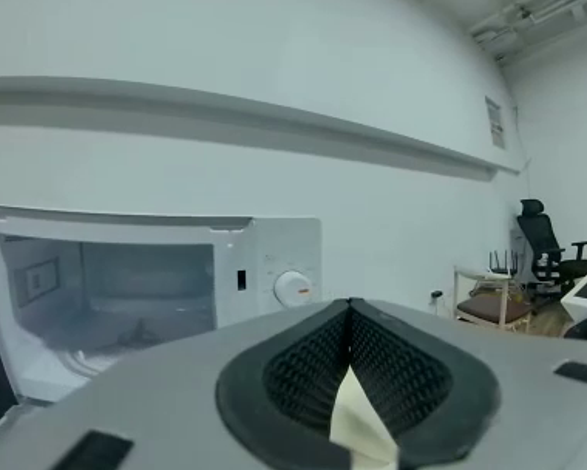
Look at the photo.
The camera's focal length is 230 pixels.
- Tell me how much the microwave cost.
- Can't tell from the photo.
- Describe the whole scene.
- A gripper with dark, textured fingers holds a thin, pale yellowish item in the foreground. Behind it on the left is a white microwave with its inside visible, set against a white wall with a long ledge. A black office chair and some other furniture stand in the background on the right.
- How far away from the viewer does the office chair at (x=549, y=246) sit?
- 147.2 cm
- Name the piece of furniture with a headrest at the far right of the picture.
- It is a black office chair.
